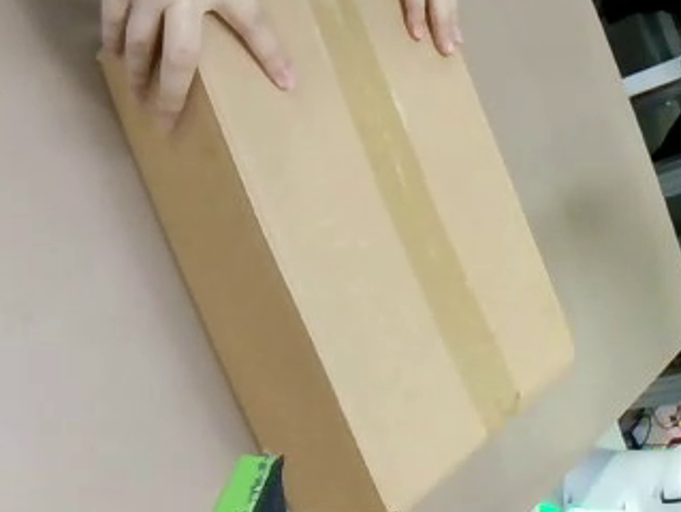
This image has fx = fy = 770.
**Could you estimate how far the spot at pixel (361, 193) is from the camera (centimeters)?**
50.0 centimeters.

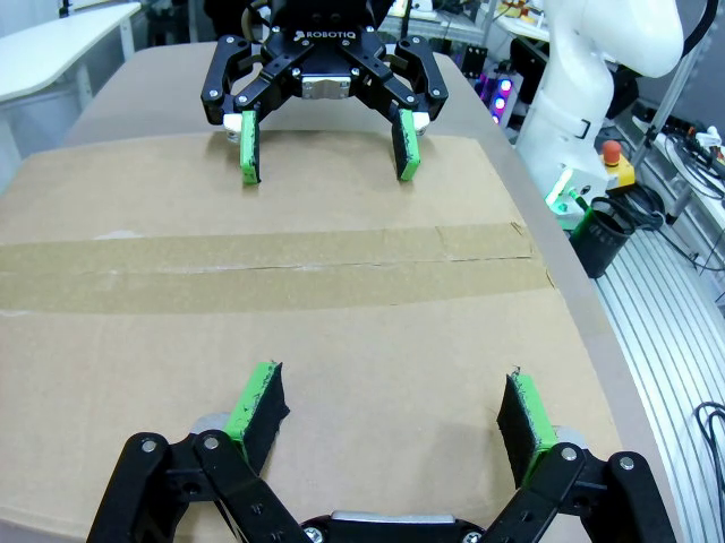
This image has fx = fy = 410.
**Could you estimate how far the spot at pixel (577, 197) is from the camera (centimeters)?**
62.0 centimeters.

